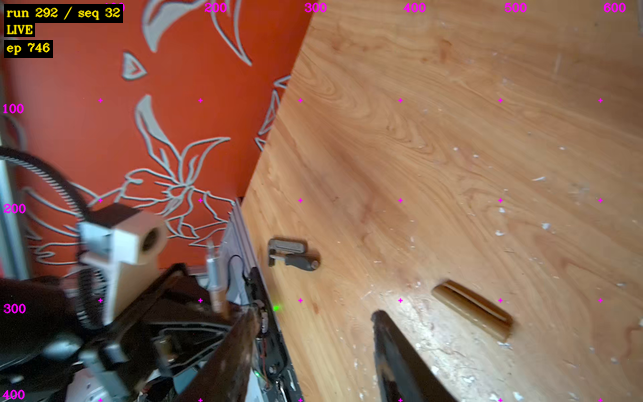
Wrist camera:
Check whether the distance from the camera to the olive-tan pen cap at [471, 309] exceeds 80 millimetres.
Yes.

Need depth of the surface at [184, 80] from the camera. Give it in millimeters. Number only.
434

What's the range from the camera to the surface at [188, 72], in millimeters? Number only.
428

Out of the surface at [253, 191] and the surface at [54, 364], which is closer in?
surface at [54, 364]

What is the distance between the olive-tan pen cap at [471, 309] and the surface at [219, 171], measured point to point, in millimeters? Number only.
563

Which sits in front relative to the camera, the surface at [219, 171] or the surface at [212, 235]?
surface at [219, 171]

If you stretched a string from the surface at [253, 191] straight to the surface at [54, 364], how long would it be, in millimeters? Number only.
407

